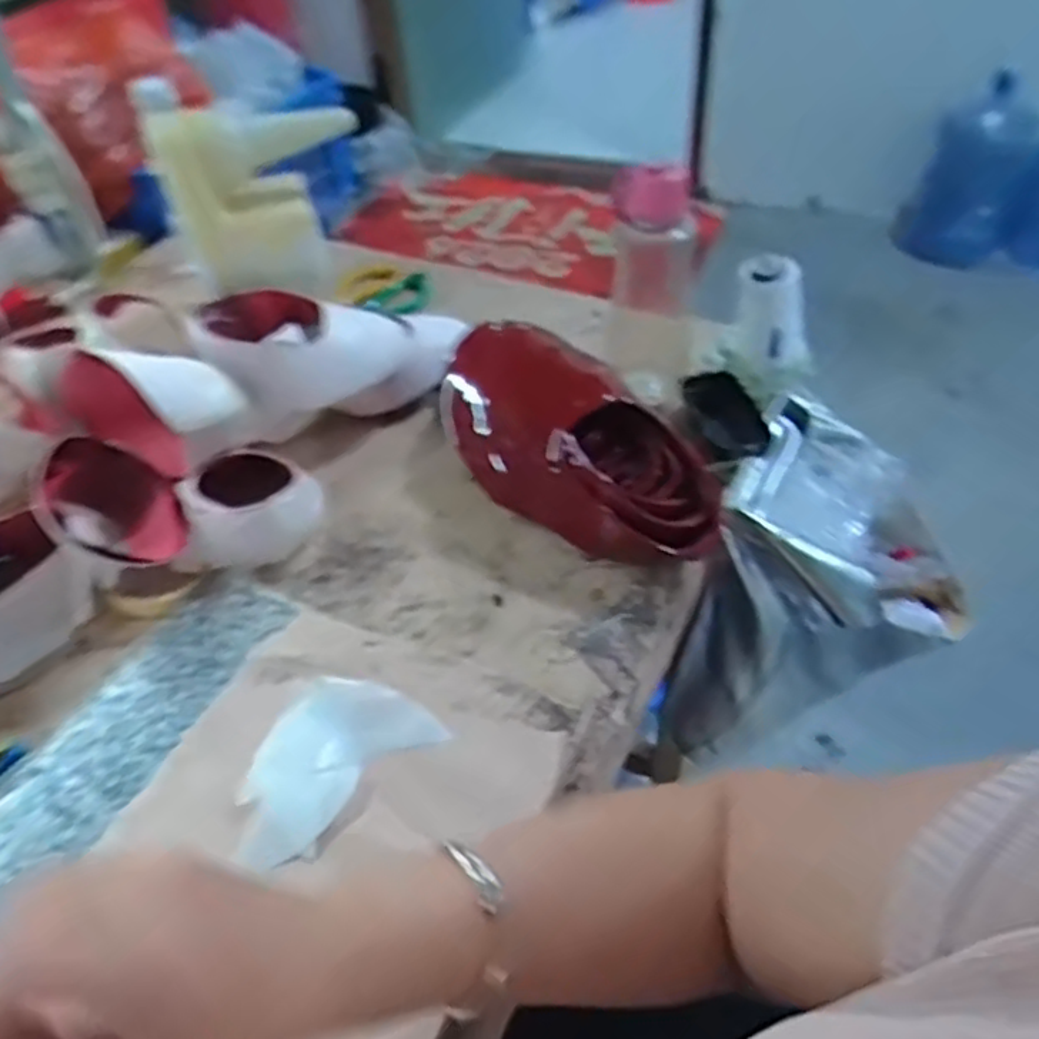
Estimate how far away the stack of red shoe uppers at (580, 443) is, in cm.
64.5
